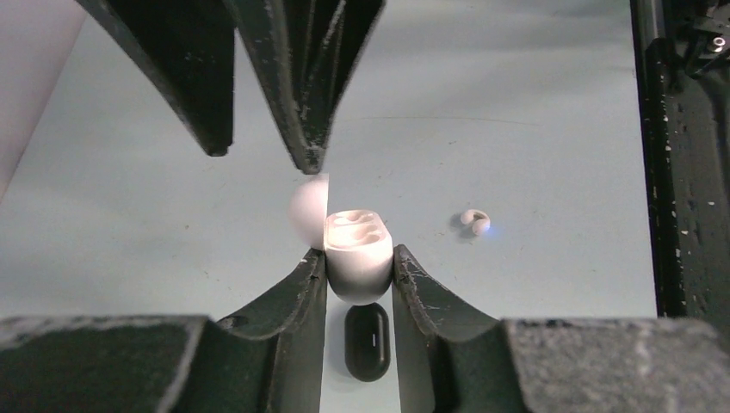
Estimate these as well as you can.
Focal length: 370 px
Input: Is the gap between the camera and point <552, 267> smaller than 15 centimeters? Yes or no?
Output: No.
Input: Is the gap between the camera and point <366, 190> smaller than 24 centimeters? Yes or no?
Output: No.
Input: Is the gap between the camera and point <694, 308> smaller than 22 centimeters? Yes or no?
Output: No.
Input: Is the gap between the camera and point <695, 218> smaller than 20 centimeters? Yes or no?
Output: No.
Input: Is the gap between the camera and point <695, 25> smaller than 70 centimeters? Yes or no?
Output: Yes.
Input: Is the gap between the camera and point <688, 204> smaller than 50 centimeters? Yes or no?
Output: Yes.
